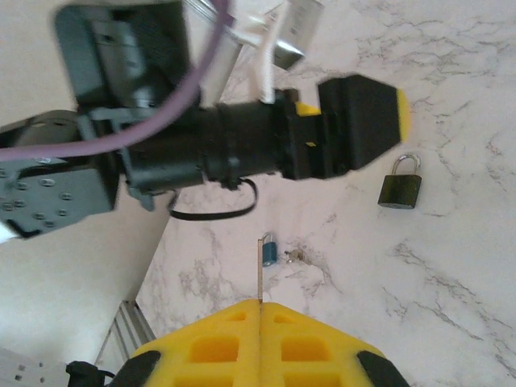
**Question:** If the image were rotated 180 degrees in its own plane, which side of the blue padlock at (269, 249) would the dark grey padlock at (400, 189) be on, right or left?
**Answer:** left

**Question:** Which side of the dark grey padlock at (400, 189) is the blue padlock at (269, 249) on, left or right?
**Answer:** left

